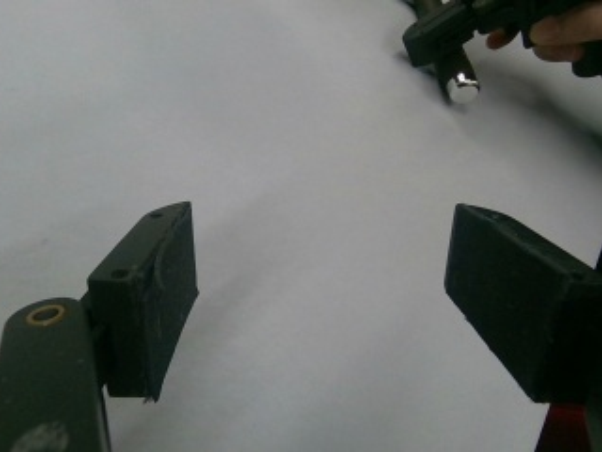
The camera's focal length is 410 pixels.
Q1. Are the camera and point [332, 377] separated by more than 12 centimetres? (yes/no)
A1. Yes

Q2. which one closer to camera, point [217, 396] or point [495, 223]?
A2. Point [495, 223]

Q3. Guess how far point [70, 31] is from the lens. (in centimeters)
A3. 17.7 centimetres

Q4. ok so point [439, 294] and point [315, 360], which one is further away from the camera in this shot
A4. Point [439, 294]

Q5. what depth is point [497, 353] at
(in centimeters)
A5. 8.9 centimetres

